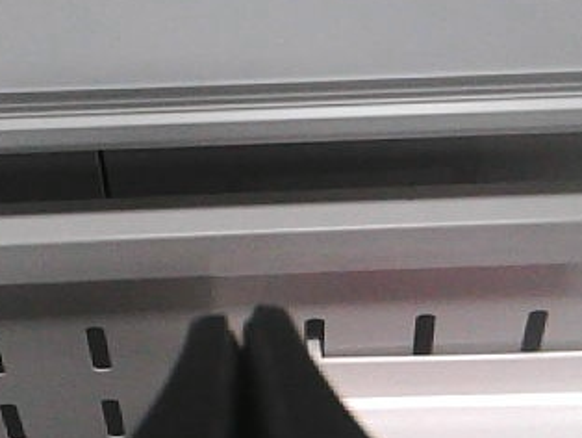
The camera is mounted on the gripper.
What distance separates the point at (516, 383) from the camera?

35.2 cm

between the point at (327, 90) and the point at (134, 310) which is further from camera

the point at (134, 310)

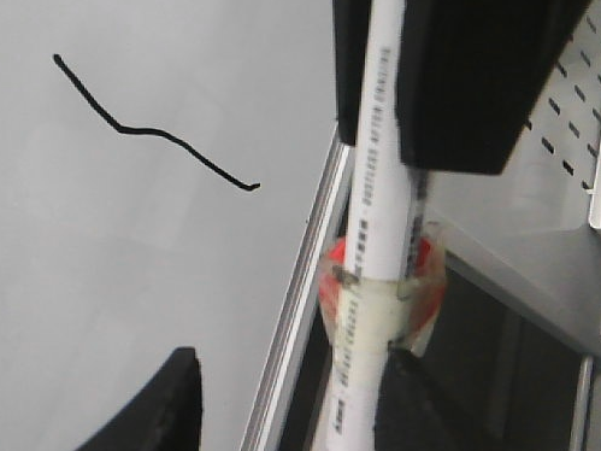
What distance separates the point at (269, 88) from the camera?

29.3 cm

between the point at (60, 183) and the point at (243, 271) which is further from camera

the point at (243, 271)

